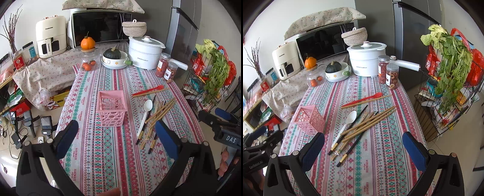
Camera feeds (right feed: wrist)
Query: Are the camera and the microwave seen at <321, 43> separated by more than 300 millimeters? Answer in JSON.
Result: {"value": true}
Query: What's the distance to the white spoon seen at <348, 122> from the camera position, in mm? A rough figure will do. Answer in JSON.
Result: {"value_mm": 341}
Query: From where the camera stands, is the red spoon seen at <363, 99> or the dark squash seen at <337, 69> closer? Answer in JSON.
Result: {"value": "red spoon"}
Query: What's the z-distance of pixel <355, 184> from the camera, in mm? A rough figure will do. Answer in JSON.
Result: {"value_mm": 191}
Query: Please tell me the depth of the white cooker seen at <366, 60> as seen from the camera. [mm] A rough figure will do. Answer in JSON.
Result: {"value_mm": 449}
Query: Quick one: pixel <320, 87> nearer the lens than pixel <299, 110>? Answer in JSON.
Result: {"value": false}
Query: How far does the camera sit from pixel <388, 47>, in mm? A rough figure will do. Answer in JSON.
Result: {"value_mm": 605}
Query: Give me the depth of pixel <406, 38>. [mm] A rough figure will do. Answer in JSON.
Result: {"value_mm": 458}
